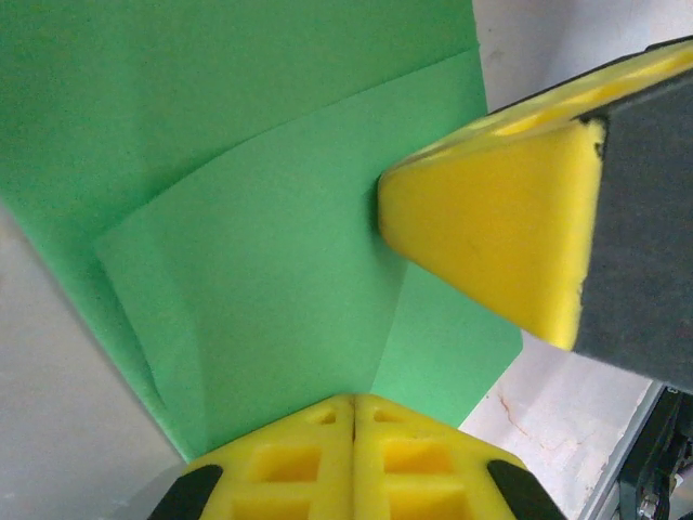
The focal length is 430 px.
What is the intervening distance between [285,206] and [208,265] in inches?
0.66

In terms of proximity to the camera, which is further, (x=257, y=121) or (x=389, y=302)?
(x=389, y=302)

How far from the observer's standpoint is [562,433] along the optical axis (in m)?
0.18

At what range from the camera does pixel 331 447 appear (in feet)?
0.23

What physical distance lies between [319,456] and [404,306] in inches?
1.62

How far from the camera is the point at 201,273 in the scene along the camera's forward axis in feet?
0.22

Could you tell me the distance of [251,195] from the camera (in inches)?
2.76

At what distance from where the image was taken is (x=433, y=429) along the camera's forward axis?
0.07 meters

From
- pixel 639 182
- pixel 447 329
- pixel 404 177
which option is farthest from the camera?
pixel 447 329

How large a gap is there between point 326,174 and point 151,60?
1.31 inches

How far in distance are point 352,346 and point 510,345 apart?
0.07m

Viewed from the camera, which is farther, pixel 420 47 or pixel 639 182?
pixel 420 47

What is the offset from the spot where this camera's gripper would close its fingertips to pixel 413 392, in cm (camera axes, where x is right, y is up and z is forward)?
(1.5, 0.1, 1.4)

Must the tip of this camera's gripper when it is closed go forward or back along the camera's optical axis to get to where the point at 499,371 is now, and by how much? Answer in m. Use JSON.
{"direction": "forward", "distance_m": 0.041}

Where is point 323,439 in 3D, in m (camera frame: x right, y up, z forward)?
(-0.004, -0.030, 0.071)

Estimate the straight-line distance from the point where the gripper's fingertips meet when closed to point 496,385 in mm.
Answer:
63

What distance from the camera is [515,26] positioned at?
0.11m

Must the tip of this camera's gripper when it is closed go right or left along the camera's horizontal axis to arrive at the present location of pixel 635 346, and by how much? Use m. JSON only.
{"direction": "right", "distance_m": 0.042}

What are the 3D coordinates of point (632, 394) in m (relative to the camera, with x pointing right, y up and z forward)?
(0.163, -0.077, 0.241)

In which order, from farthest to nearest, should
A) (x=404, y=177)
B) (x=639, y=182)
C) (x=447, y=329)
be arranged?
(x=447, y=329), (x=404, y=177), (x=639, y=182)

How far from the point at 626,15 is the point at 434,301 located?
13.0cm

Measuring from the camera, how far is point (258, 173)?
7.0cm

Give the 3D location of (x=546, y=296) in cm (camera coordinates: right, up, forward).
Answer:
(3.0, -0.6, 6.3)

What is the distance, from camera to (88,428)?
6.1cm

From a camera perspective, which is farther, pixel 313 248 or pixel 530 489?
pixel 313 248

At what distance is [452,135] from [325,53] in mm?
32

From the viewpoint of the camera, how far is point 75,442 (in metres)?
0.06
